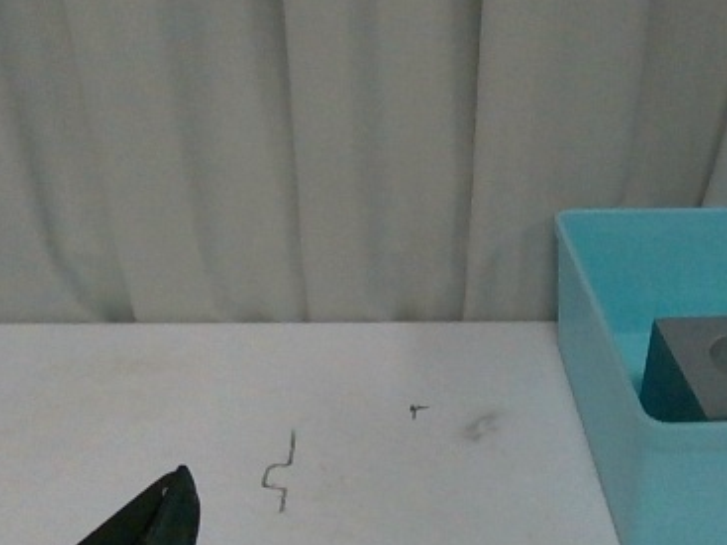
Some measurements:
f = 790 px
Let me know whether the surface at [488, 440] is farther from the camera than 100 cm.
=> No.
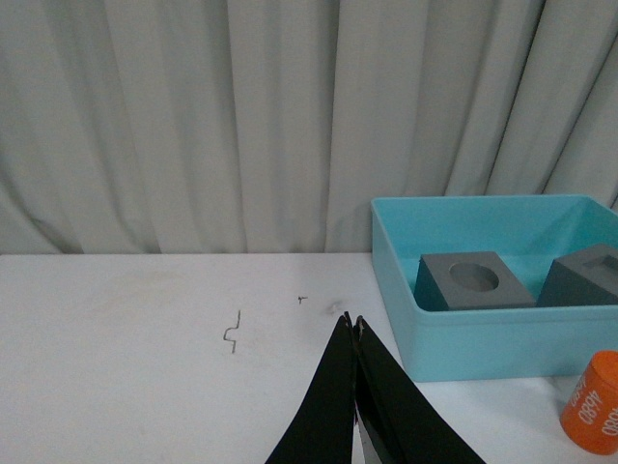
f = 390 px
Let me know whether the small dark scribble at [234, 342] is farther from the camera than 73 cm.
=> No.
